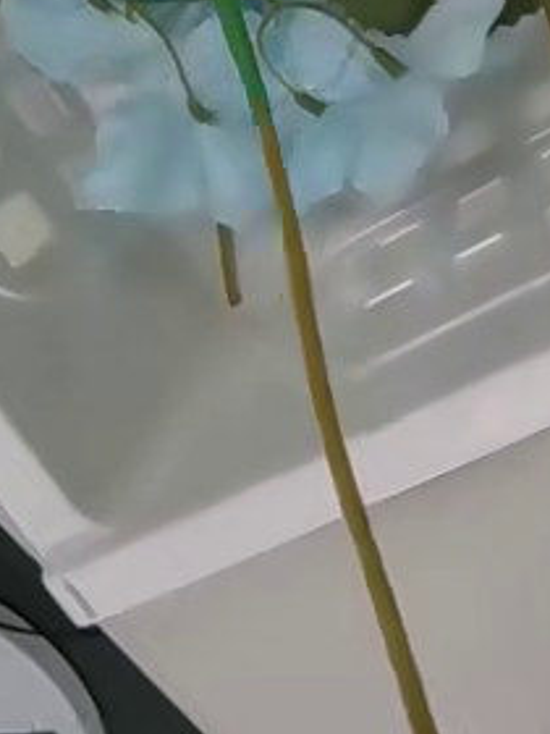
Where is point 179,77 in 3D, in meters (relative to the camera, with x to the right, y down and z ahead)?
(-0.027, -0.083, 0.287)

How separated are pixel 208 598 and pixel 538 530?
12.4 centimetres

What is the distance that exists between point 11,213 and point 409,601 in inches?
7.79

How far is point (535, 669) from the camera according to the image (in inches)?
14.50

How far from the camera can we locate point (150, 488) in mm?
243

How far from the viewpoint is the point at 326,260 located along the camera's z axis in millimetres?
297

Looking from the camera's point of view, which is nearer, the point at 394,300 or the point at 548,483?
the point at 394,300

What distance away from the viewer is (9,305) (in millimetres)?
246

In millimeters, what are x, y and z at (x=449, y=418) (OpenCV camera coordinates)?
(34, 10, 200)

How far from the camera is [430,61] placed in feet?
0.863

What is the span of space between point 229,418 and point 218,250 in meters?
0.074

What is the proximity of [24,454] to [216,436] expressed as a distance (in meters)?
0.044

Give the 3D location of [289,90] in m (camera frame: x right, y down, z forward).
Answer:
(0.004, -0.077, 0.280)

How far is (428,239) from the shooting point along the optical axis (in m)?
0.273

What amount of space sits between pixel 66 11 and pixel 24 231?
0.064m

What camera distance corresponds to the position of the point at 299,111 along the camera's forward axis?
0.948 ft

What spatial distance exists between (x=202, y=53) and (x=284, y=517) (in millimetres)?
133

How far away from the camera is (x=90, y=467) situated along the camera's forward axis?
247 mm

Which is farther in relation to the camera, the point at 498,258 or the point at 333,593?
the point at 333,593

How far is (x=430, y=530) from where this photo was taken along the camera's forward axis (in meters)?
0.353
